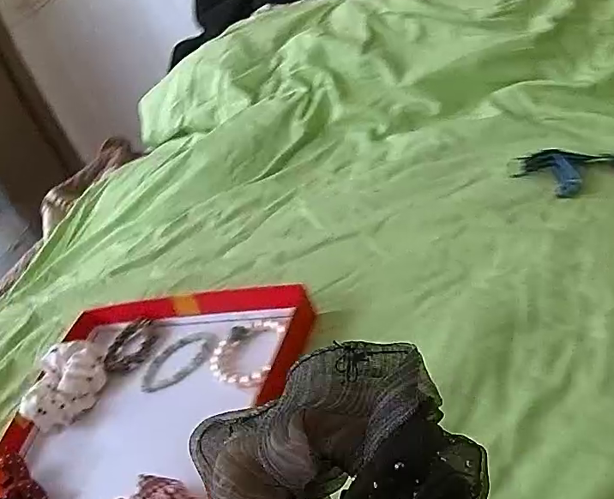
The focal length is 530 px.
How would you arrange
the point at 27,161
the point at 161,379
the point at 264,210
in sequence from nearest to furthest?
the point at 161,379 → the point at 264,210 → the point at 27,161

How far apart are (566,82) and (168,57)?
2.993 ft

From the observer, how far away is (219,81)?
75.1 centimetres

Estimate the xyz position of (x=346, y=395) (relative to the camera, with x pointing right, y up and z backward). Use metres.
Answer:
(0.008, -0.030, -0.105)

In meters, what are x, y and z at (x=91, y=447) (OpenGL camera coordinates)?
(-0.179, -0.147, -0.378)

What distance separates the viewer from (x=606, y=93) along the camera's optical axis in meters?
0.463

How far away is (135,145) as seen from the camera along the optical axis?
1.342 meters

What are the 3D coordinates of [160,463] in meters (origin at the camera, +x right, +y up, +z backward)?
(-0.106, -0.141, -0.334)

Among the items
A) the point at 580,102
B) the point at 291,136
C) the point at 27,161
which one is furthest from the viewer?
the point at 27,161

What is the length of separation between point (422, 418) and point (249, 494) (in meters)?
0.045

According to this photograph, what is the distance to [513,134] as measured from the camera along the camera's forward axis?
501 mm

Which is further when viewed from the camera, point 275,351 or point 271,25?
point 271,25

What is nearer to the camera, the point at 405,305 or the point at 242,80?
the point at 405,305

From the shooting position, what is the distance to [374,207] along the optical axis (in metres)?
0.495

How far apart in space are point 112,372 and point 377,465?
0.408m

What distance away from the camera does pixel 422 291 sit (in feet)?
1.234

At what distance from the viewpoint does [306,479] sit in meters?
0.104

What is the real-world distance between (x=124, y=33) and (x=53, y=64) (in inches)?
10.93

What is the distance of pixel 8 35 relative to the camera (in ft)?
3.759

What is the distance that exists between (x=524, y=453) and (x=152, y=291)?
0.409 m

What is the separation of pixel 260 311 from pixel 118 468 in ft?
0.548

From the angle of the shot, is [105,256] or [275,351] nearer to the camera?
[275,351]

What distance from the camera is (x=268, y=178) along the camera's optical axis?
647 mm
